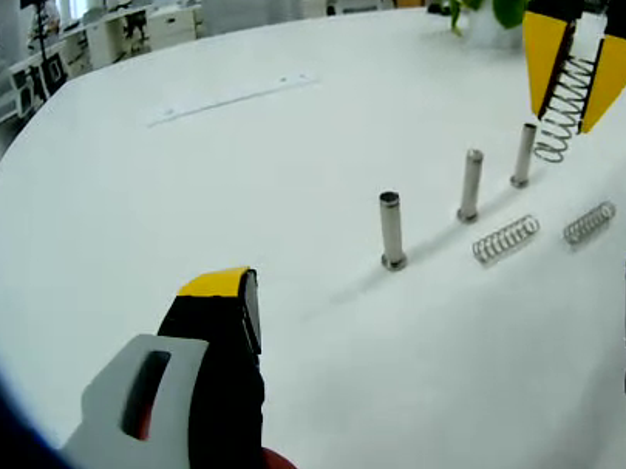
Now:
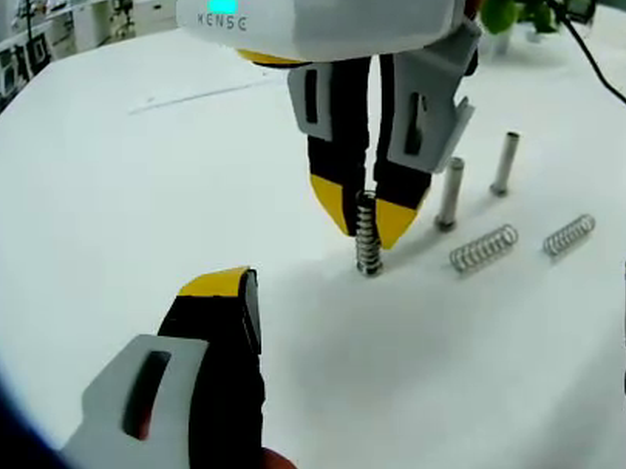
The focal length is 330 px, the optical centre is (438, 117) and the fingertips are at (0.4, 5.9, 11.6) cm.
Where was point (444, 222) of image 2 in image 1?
[466, 214]
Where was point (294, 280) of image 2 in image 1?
[319, 277]
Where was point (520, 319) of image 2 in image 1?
[543, 308]
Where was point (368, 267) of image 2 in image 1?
[392, 260]
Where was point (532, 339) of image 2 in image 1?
[555, 328]
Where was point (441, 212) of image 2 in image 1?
[463, 205]
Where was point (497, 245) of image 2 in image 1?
[519, 235]
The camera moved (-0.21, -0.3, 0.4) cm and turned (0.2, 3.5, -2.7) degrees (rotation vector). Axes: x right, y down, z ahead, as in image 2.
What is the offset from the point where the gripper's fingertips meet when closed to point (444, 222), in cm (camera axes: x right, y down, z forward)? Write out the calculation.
Same point in image 1: (466, 214)
Lens distortion: small
Corrected for the turn = (466, 214) rotated by (-0.2, -3.5, 2.7) degrees = (441, 216)
Disparity in y = 216 - 222 = -6 px, too small to triangulate
Depth: about 23.9 cm
Right of the camera: about 0.5 cm
Down from the camera: about 7.9 cm
From the fingertips = (right, down, depth) - fingertips = (0.5, 7.9, 23.9) - (0.4, 5.9, 11.6) = (0.1, 2.0, 12.3) cm
Would the fingertips close on that exact spot? no
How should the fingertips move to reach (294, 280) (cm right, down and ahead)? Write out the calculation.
Same point in image 1: (319, 277)
Lens distortion: too large to triangulate
Depth: about 17.6 cm
Right of the camera: about -9.1 cm
Down from the camera: about 10.4 cm
From the fingertips = (right, down, depth) - fingertips = (-9.1, 10.4, 17.6) - (0.4, 5.9, 11.6) = (-9.5, 4.5, 6.0) cm
Would the fingertips close on that exact spot? no
